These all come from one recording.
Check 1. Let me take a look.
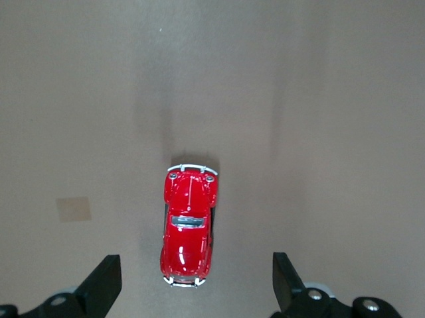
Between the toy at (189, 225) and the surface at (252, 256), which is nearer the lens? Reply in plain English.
The toy at (189, 225) is closer to the camera.
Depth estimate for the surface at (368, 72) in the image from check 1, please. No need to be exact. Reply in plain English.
It's 22 centimetres away.
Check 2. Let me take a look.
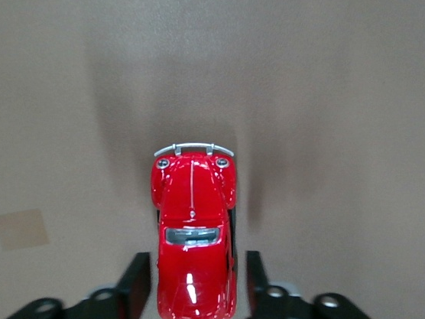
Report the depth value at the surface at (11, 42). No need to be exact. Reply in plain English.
The camera is 16 centimetres from the surface at (11, 42).
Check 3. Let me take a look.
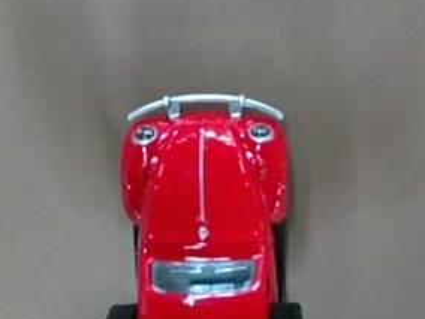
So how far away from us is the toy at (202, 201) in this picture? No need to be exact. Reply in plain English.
It's roughly 14 centimetres from the lens.
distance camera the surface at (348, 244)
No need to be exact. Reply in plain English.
Roughly 18 centimetres.
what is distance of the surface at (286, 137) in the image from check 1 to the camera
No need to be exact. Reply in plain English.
Roughly 23 centimetres.
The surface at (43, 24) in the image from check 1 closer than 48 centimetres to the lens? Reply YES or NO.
YES
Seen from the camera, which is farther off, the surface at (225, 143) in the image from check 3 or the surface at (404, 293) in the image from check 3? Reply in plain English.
The surface at (404, 293) in the image from check 3 is further away.
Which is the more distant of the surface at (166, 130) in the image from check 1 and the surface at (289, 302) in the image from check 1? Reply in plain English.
That would be the surface at (166, 130) in the image from check 1.
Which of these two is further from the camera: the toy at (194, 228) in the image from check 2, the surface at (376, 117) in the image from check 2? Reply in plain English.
That's the surface at (376, 117) in the image from check 2.
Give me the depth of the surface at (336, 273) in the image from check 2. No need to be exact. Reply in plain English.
It's about 18 centimetres away.
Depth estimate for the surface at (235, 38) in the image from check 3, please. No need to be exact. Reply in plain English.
Roughly 16 centimetres from the viewpoint.
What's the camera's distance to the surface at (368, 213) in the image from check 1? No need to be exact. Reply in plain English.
Depth: 25 centimetres.
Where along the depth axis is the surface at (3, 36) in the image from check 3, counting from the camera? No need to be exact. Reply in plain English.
Estimated at 17 centimetres.
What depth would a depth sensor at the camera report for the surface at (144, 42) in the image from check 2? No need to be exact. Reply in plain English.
I'd estimate 16 centimetres.
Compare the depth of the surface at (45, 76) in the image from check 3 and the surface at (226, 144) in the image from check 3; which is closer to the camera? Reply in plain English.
The surface at (226, 144) in the image from check 3, I think.
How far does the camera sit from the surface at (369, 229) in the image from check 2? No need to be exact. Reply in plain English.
Estimated at 18 centimetres.
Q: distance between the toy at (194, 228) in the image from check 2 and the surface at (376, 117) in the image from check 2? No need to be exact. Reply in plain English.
Just about 12 centimetres.
